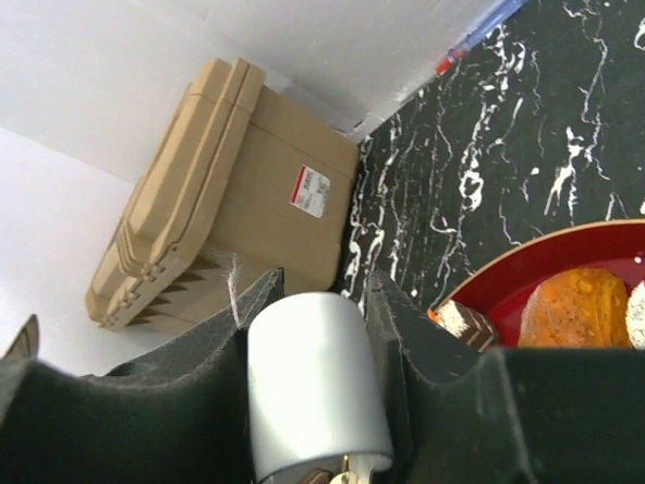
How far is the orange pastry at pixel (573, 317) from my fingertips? 146 mm
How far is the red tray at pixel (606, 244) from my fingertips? 170 mm
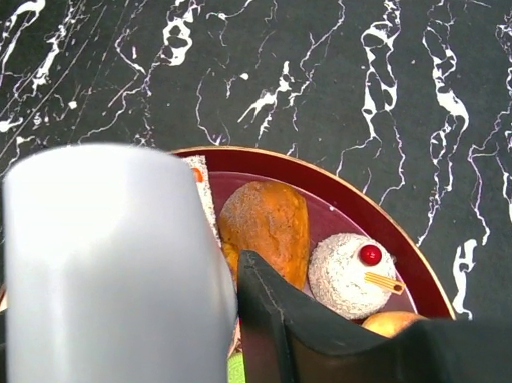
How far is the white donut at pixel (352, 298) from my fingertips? 160 mm
